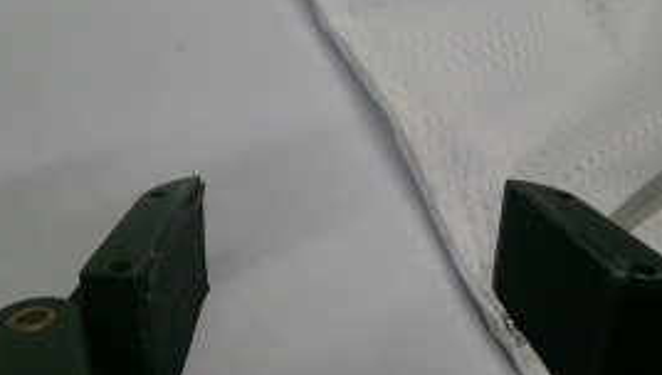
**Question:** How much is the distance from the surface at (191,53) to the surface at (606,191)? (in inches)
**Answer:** 6.1 inches

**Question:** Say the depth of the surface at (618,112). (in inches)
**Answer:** 8.7 inches

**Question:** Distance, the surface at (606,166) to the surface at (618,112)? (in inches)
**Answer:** 1.2 inches

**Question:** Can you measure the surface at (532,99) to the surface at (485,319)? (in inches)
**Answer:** 3.5 inches

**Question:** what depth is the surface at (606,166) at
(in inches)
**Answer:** 8.0 inches

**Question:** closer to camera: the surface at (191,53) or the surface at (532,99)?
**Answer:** the surface at (191,53)

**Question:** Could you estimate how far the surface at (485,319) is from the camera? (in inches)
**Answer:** 6.5 inches

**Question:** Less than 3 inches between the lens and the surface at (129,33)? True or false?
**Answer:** false

